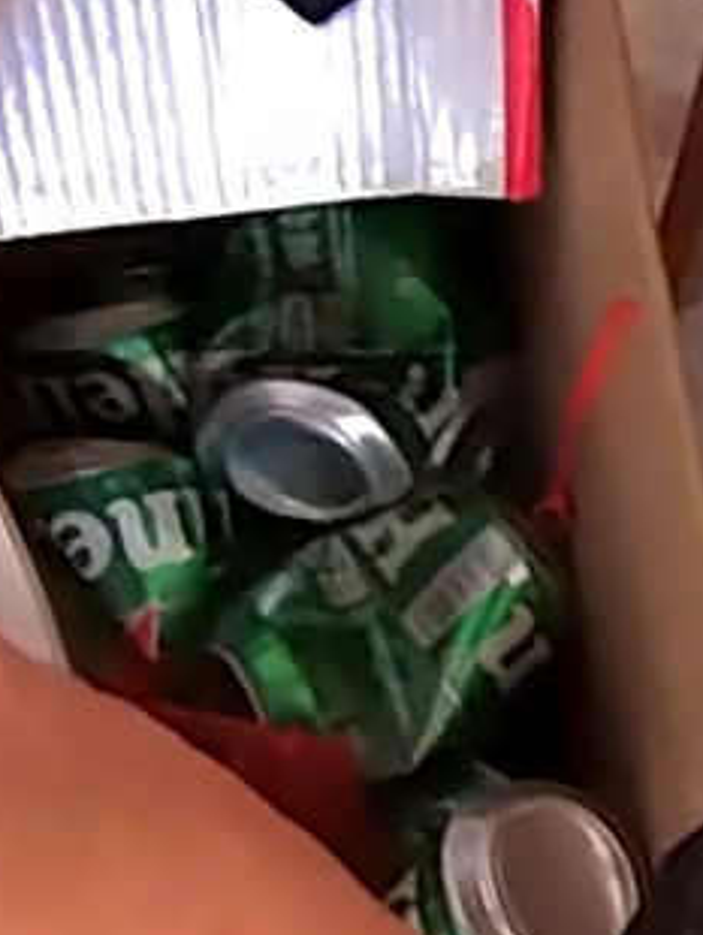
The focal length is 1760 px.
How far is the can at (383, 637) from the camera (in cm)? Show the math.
Opposite edges: (261, 721), (536, 541)
Physical size: about 9.9 cm
Size in the image = sqrt((536 - 261)^2 + (721 - 541)^2) = 329 px
Depth = focal length * physical size / size in the image = 1760 * 9.9 / 329 = 53.0 cm
